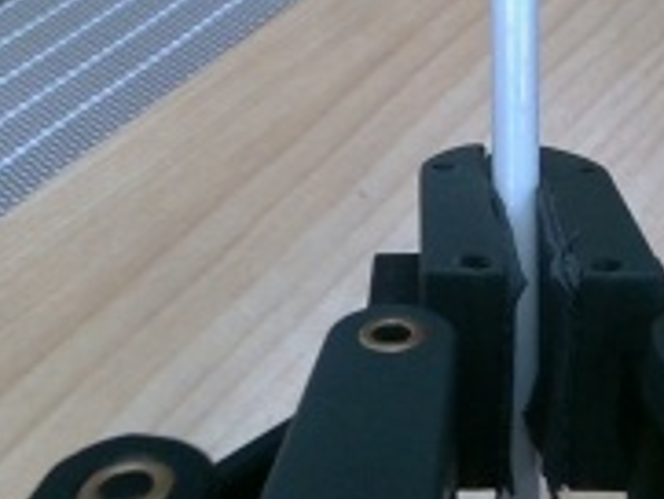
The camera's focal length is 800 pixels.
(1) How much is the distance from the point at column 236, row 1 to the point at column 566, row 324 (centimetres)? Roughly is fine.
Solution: 19 cm
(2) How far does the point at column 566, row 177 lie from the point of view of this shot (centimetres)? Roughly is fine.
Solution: 10 cm
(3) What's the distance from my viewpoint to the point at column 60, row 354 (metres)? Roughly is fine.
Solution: 0.18 m
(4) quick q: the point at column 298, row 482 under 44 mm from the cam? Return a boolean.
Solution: False
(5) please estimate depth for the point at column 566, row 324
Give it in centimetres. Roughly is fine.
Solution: 8 cm
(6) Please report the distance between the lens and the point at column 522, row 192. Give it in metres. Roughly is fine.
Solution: 0.10 m
